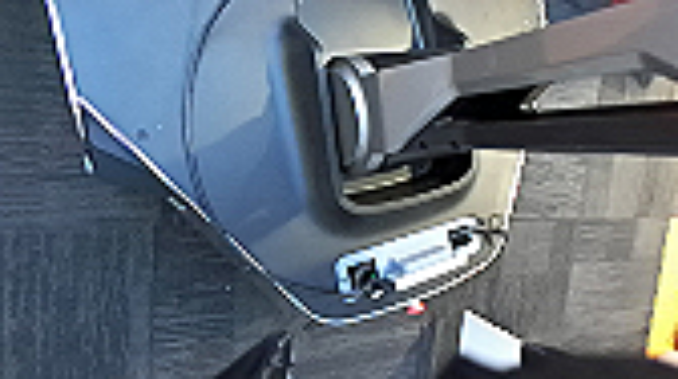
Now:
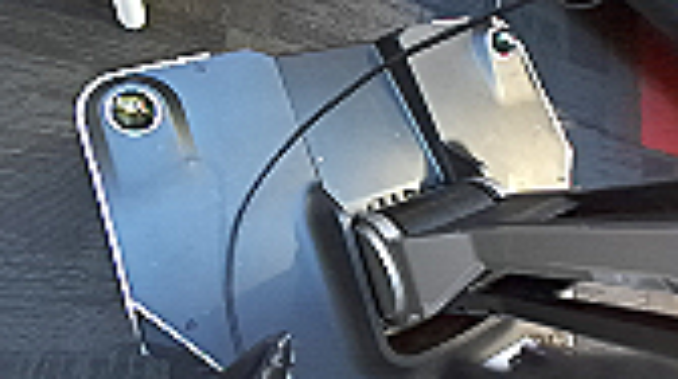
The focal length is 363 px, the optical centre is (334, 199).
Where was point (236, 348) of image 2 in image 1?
[190, 168]
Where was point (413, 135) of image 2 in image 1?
[403, 3]
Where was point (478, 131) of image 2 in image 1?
[467, 8]
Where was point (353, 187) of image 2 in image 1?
[332, 35]
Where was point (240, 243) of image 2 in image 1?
[203, 64]
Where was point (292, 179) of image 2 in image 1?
[267, 8]
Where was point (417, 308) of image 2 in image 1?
[380, 147]
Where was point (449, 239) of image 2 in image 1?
[426, 65]
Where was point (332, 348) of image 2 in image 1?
[289, 188]
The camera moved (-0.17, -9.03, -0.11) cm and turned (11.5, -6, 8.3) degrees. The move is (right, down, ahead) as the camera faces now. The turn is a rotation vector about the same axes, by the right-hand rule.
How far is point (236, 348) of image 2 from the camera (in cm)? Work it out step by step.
Match in image 1: (190, 168)
Lens distortion: small
With the camera's turn undone = (190, 168) rotated by (-11.5, 6, -8.3) degrees = (234, 259)
Parallax in y = 259 - 348 = -89 px
Pixels from centre = 259 - 199 = 60 px
Depth = (focal length · move down - pixels from centre · move ahead) / parallax = (363 · (-9.03) - 60 · (-0.11)) / (-89) = (-3277.89 - (-6.6)) / (-89) = -3271.29 / (-89) = 36.8 cm
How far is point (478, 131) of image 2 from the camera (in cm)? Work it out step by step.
Match in image 1: (467, 8)
Lens distortion: small
With the camera's turn undone = (467, 8) rotated by (-11.5, 6, -8.3) degrees = (475, 69)
Parallax in y = 69 - 131 = -62 px
Pixels from centre = 69 - 199 = -130 px
Depth = (focal length · move down - pixels from centre · move ahead) / parallax = (363 · (-9.03) - (-130) · (-0.11)) / (-62) = (-3277.89 - 14.3) / (-62) = -3292.19 / (-62) = 53.1 cm
